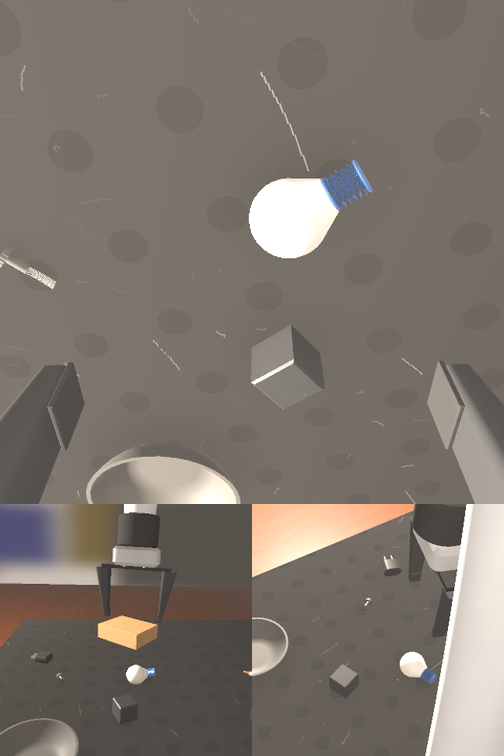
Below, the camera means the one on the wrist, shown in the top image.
Question: Is the bulb seen at (302, 210) out past 44 centimeters from the camera? (Y/N)
Answer: N

Question: Is the cube seen at (286, 368) out past 10 centimeters from the camera? (Y/N)
Answer: Y

Question: Is the bolt seen at (22, 267) out past 20 centimeters from the camera? (Y/N)
Answer: Y

